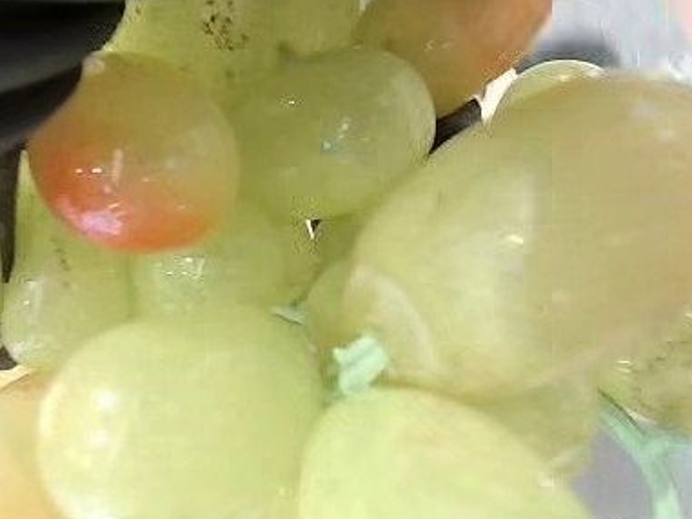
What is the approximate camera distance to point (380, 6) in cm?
8.9

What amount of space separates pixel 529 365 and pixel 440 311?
1.2cm

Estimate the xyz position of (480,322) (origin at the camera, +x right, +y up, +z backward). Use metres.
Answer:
(0.015, -0.007, -0.069)

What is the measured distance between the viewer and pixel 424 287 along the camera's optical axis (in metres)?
0.071

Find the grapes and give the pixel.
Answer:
(356, 303)

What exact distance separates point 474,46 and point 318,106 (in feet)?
0.088

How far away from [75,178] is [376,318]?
0.041 meters

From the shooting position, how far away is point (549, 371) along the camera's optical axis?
0.072m

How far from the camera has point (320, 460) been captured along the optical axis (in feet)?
0.250

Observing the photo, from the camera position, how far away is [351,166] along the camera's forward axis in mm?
79

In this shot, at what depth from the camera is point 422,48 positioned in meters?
0.087

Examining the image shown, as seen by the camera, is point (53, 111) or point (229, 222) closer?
point (53, 111)

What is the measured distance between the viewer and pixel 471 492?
64 mm

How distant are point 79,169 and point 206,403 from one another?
1.30 inches

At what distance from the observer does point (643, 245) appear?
0.065 meters

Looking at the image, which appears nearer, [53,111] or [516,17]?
[53,111]

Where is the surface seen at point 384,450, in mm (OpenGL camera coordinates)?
(4, -23, -70)
